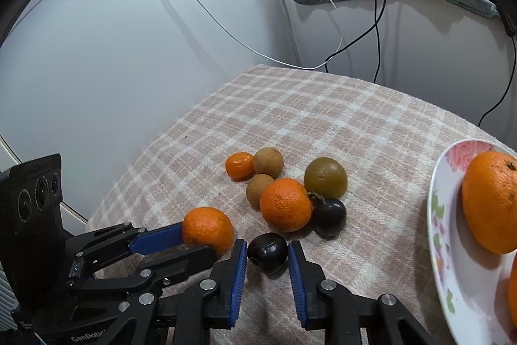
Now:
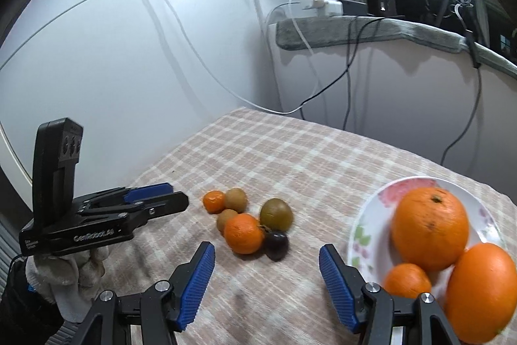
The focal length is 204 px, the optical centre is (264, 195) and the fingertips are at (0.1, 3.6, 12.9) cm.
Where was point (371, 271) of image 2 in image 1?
[448, 251]
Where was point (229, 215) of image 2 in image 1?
[263, 181]
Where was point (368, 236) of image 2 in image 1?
[442, 206]
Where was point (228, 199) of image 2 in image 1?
[259, 161]
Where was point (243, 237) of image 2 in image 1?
[289, 211]
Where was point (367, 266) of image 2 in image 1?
[445, 245]
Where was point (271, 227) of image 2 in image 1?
[322, 194]
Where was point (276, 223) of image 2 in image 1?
[329, 190]
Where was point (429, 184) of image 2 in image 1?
[488, 148]
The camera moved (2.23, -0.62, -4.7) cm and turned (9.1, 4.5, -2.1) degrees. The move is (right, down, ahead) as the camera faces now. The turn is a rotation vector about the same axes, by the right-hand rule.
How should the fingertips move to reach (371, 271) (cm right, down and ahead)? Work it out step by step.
In image 1: (448, 251)
Lens distortion: too large to triangulate
Estimated depth ≈ 12.9 cm
Right of the camera ≈ 8.0 cm
Down from the camera ≈ 5.7 cm
Offset = (right, down, depth) - fingertips = (8.0, 5.7, 12.9) - (0.1, 3.6, 12.9) = (7.9, 2.1, 0.0) cm
Between the fingers? no
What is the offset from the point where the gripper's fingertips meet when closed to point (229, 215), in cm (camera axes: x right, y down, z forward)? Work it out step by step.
In image 1: (263, 181)
Lens distortion: small
With the camera's turn undone = (263, 181) rotated by (-9.1, -4.5, 2.1) degrees = (247, 213)
Shift in x = 247 - 229 = 18 px
Pixels from centre = 247 - 264 = -17 px
Depth = (focal length · move right - pixels from centre · move ahead) / shift = (204 · 2.23 - (-17) · (-4.7)) / 18 = (454.92 - 79.9) / 18 = 375.02 / 18 = 20.8 cm
Right of the camera = (x - centre x) · depth / focal length = (229 - 264) · 20.8 / 204 = -3.6 cm
Down from the camera = (y - centre y) · depth / focal length = (215 - 195) · 20.8 / 204 = 2.0 cm
Offset = (right, down, depth) - fingertips = (-3.6, 2.0, 20.8) - (0.1, 3.6, 12.9) = (-3.7, -1.6, 7.9) cm
Between the fingers? no
